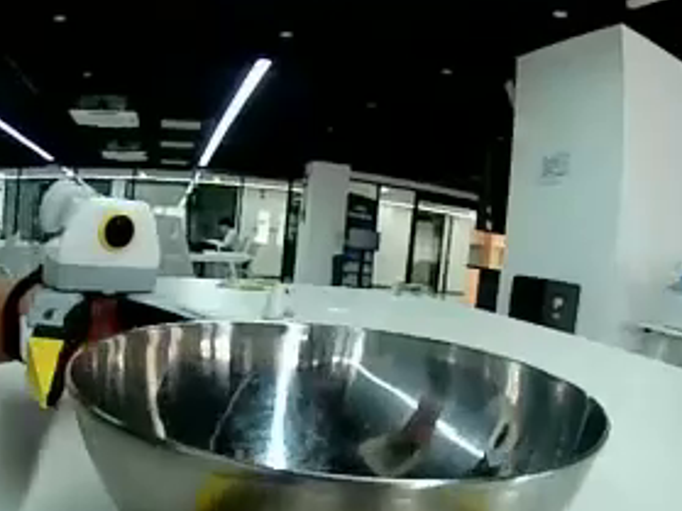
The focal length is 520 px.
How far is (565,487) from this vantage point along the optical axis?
11.3cm

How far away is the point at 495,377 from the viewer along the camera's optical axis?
229 mm

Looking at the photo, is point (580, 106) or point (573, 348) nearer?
point (573, 348)

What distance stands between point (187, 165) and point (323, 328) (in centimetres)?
658.4

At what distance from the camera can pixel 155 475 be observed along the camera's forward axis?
4.03 inches

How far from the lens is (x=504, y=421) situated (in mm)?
209

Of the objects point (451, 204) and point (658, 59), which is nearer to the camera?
point (658, 59)

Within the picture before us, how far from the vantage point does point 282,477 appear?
0.09 meters

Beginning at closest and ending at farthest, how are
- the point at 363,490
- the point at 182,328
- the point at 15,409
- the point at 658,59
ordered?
1. the point at 363,490
2. the point at 182,328
3. the point at 15,409
4. the point at 658,59

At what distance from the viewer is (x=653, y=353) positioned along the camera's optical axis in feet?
8.25

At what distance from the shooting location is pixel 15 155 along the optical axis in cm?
592.6

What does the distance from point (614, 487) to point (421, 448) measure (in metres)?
0.19

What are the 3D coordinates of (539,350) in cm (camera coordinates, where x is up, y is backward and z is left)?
(-16.4, -89.0, -36.5)

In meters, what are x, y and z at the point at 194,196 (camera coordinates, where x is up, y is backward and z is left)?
(0.782, -6.263, 1.806)

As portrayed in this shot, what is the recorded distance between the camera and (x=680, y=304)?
2.28 meters

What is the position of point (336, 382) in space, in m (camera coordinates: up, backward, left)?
(-0.064, -0.253, 0.002)

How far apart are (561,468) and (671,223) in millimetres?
3364

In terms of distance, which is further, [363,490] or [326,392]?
[326,392]

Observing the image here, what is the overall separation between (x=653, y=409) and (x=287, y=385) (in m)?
0.52

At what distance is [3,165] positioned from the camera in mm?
5909

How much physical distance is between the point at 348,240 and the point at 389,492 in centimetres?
616.4

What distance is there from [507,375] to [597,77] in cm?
325.2

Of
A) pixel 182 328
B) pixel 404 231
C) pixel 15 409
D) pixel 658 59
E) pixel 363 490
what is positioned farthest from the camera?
pixel 404 231
